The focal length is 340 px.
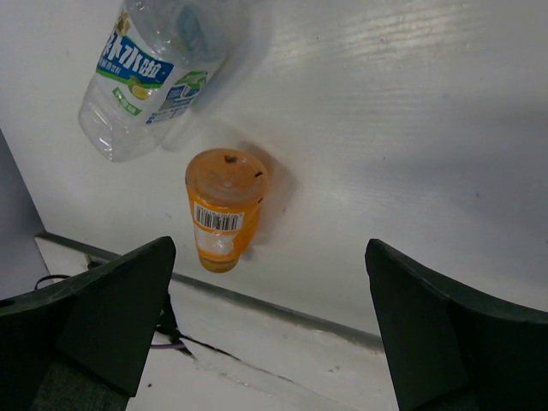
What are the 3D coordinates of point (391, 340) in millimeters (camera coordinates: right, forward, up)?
(38, 114, -47)

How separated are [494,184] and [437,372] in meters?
0.15

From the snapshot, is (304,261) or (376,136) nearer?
(376,136)

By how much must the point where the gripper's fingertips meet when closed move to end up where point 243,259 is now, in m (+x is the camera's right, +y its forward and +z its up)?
(-0.033, 0.194, -0.039)

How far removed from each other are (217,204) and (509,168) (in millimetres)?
179

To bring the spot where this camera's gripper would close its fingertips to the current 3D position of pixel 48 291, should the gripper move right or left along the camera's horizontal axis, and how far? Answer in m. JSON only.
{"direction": "left", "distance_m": 0.055}

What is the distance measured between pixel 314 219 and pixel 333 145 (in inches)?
2.59

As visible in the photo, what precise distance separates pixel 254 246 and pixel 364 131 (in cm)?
15.9

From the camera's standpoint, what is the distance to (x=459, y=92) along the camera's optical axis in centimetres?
18.4

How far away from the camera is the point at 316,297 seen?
0.31 metres

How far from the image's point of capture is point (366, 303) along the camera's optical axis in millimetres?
279

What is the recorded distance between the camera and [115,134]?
274mm

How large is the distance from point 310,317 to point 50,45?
41.6 cm

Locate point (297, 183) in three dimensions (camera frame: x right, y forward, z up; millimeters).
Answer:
(13, 269, 15)

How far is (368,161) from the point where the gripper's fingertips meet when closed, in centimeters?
11.4

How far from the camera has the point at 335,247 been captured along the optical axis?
0.27 metres

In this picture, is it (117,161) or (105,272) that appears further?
(117,161)

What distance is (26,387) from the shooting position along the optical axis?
6.7cm

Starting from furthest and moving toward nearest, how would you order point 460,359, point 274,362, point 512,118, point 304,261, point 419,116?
point 274,362 > point 304,261 > point 419,116 > point 512,118 > point 460,359

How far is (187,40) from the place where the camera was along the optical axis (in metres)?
0.23

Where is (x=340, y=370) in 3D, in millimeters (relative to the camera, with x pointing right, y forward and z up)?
(56, 320, -160)

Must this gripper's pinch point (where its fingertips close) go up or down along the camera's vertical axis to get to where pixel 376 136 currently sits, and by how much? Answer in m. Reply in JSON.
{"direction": "up", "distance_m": 0.062}

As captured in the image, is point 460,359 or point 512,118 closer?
point 460,359

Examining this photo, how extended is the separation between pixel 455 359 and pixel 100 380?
0.09 metres

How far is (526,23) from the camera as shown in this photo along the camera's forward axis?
158 mm

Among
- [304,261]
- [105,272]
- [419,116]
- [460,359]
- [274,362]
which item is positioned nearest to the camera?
[460,359]

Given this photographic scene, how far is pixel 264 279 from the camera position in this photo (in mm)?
339
